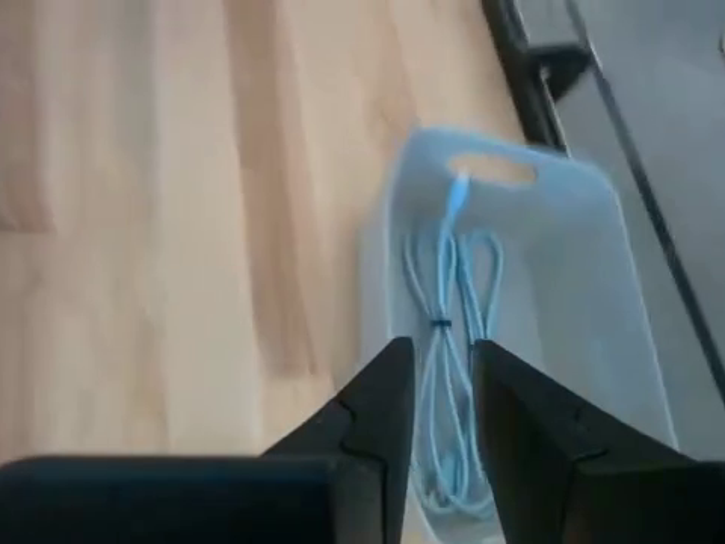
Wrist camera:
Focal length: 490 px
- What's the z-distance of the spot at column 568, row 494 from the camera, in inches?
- In this image, the depth of the spot at column 568, row 494 is roughly 2.3 in.
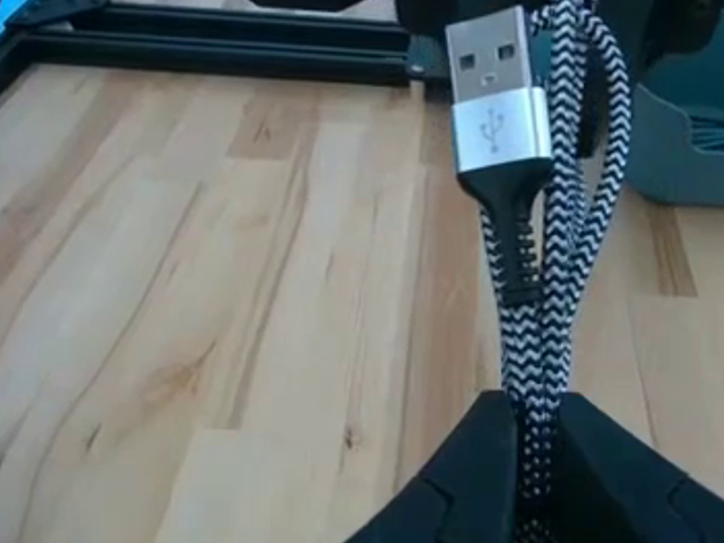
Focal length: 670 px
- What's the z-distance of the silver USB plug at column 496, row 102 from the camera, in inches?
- In this image, the depth of the silver USB plug at column 496, row 102 is roughly 4.4 in.
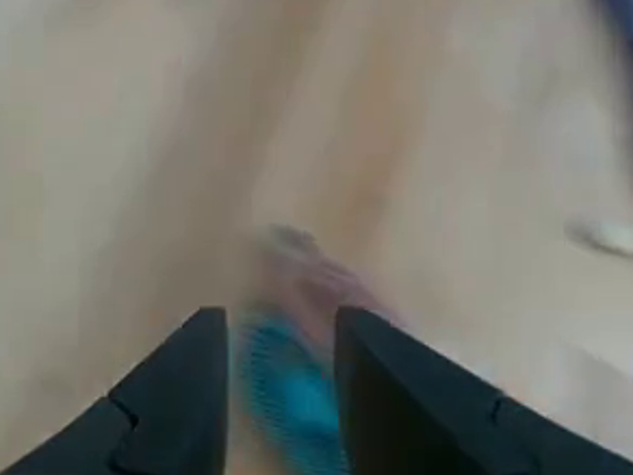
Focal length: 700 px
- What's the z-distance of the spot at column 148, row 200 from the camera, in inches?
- In this image, the depth of the spot at column 148, row 200 is roughly 7.9 in.
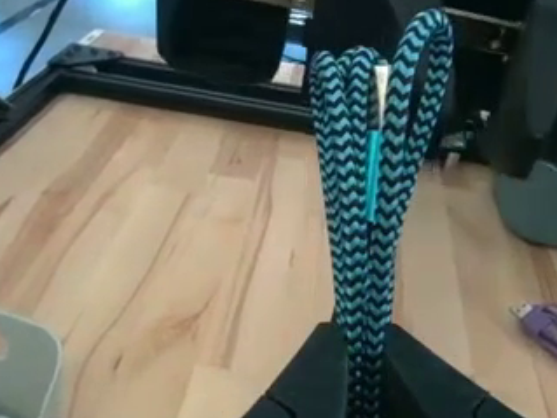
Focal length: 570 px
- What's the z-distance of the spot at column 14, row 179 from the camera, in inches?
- In this image, the depth of the spot at column 14, row 179 is roughly 19.1 in.
